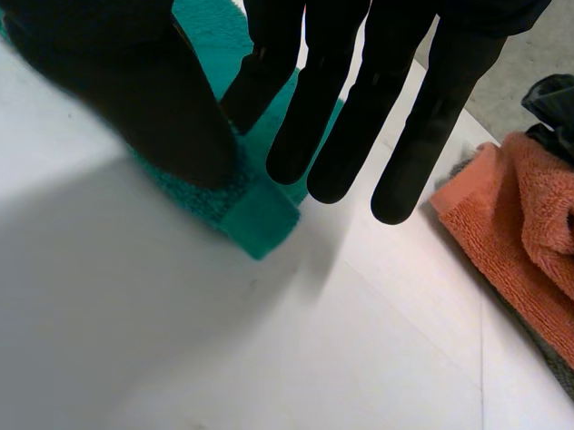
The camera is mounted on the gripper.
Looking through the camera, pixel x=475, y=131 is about 0.564 metres away.
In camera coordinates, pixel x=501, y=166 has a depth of 0.263 metres.
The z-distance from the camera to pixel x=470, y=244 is 0.242 metres.
